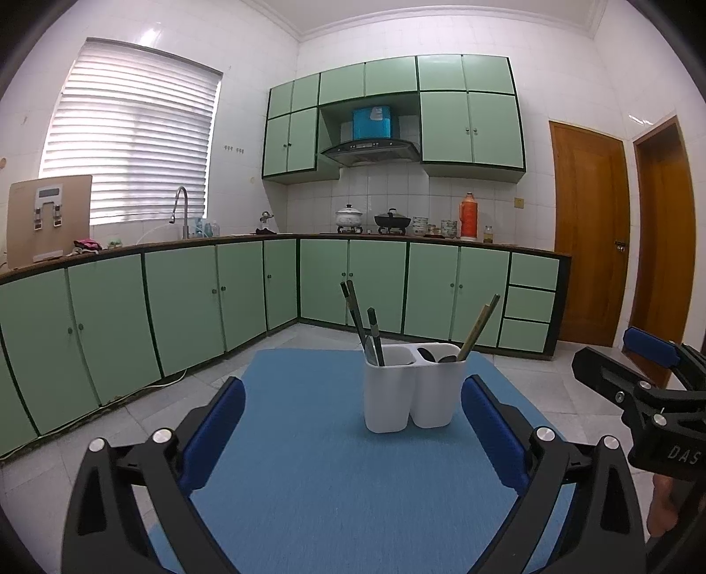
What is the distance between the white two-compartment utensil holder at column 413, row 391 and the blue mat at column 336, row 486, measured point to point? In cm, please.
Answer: 17.3
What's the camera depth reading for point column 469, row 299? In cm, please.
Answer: 175.7
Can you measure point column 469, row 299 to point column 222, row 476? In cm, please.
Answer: 179.5
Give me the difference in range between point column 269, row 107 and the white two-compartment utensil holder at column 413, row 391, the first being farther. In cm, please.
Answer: 178.3
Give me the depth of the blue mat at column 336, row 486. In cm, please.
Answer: 27.5
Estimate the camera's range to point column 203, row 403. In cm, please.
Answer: 114.3
